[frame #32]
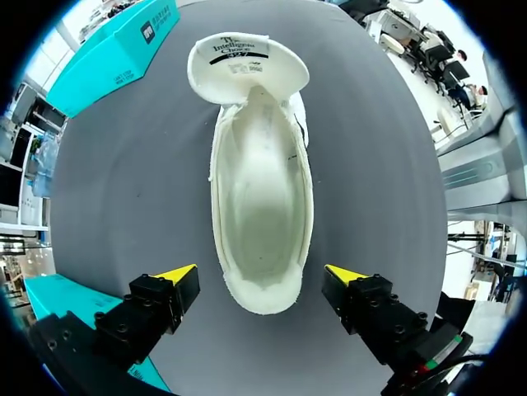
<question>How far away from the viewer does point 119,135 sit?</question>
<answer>Looks like 20.9 centimeters.</answer>
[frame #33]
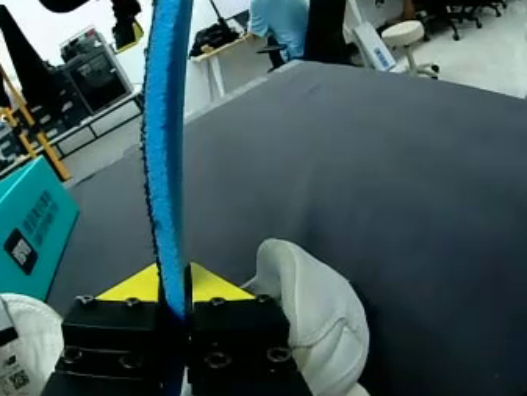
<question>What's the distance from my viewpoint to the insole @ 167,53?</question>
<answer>The depth is 6.5 centimeters.</answer>
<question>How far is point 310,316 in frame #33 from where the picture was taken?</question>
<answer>It's 12.6 centimeters away.</answer>
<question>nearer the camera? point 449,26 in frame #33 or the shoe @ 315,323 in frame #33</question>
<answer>The shoe @ 315,323 in frame #33 sits closer.</answer>
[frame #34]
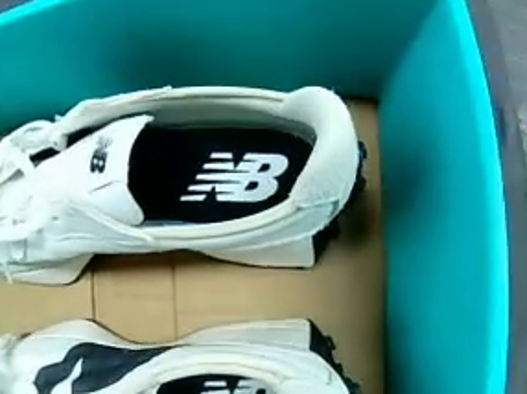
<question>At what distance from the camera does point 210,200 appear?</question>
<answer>The depth is 21.9 centimeters.</answer>
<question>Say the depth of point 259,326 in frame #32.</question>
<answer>It's about 18.9 centimeters away.</answer>
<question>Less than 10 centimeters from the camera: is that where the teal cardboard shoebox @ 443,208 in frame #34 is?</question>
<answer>no</answer>
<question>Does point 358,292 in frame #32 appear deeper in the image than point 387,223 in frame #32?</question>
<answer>no</answer>
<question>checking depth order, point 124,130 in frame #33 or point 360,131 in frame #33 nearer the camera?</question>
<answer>That would be point 360,131 in frame #33.</answer>
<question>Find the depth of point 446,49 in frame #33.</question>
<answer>It's 240.0 centimeters away.</answer>
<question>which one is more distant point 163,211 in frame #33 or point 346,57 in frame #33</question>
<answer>Point 346,57 in frame #33.</answer>
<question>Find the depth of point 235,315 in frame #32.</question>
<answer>Point 235,315 in frame #32 sits about 18.9 centimeters away.</answer>
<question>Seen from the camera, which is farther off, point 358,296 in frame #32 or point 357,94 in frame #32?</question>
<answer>Point 357,94 in frame #32 is more distant.</answer>
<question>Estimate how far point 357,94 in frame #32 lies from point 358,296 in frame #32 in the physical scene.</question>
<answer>Looks like 32.8 centimeters.</answer>
